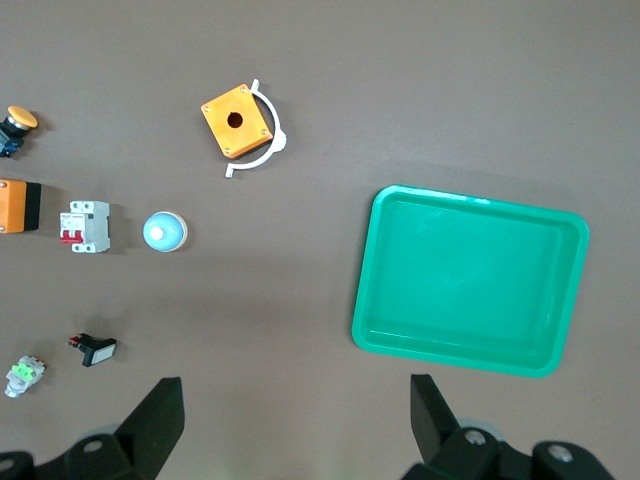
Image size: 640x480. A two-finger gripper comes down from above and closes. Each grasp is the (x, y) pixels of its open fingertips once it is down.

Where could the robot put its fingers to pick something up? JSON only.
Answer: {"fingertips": [[213, 138], [268, 110]]}

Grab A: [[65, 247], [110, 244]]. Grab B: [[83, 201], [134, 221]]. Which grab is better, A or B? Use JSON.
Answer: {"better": "A", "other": "slips"}

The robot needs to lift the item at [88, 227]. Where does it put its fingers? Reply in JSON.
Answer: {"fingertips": [[78, 198], [94, 255]]}

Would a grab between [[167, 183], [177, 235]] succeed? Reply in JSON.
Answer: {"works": false, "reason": "finger_hits_object"}

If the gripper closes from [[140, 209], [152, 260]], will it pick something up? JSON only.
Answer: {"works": false, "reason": "slips"}

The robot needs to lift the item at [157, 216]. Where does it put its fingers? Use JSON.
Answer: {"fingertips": [[162, 205], [174, 256]]}

